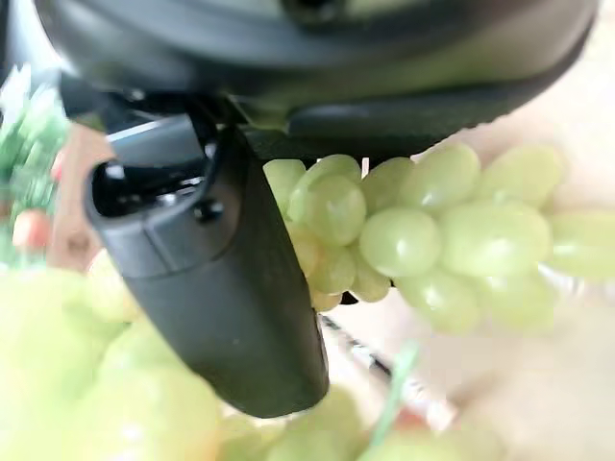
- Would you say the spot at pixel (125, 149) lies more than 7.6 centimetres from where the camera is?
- no
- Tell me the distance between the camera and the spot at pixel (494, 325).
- about 10.9 centimetres
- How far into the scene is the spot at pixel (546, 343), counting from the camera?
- about 9.5 centimetres
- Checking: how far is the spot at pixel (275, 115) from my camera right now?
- about 5.5 centimetres
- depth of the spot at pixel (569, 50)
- about 4.7 centimetres
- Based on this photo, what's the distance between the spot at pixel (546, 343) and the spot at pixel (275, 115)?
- about 11.2 centimetres
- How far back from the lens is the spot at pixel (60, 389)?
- about 6.2 centimetres
